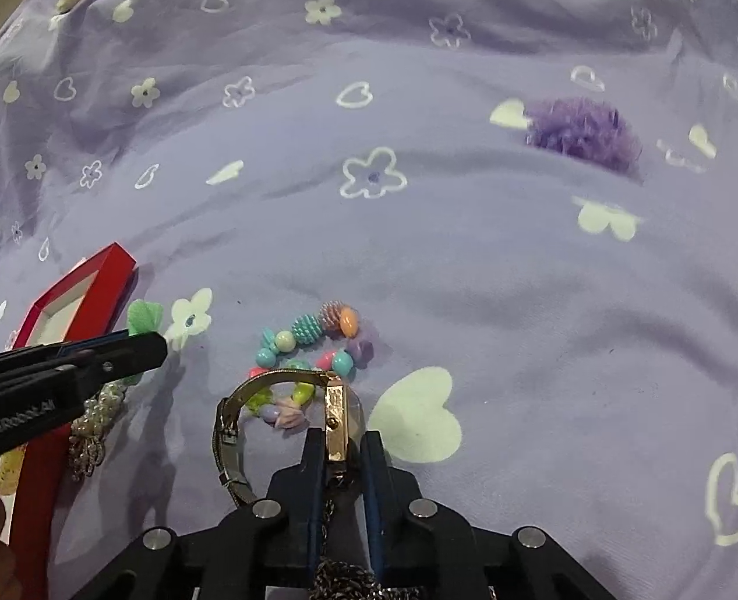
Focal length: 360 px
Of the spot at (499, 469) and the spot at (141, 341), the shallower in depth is the spot at (499, 469).
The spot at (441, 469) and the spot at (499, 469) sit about 0.020 metres from each other.
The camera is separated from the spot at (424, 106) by 0.269 metres.
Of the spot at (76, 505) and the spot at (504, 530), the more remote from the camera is the spot at (76, 505).
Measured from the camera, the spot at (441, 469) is 0.112 metres away.
